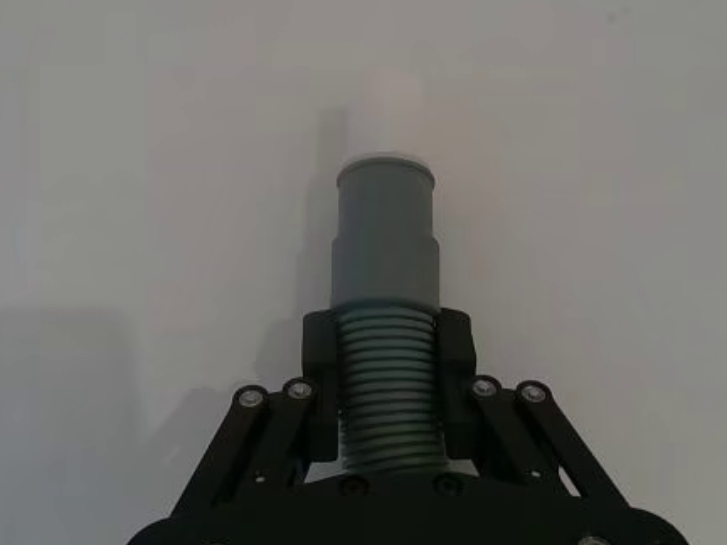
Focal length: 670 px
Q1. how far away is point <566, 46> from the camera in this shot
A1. About 223 mm.

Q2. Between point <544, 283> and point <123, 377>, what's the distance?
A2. About 121 mm.

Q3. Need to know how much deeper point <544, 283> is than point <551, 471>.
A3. About 62 mm.

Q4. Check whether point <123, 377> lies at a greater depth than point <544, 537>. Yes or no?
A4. Yes.

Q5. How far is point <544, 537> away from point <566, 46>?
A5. About 171 mm.

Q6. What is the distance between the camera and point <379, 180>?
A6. About 175 mm.

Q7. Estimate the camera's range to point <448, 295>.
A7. About 191 mm.

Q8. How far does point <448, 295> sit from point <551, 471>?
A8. About 70 mm.

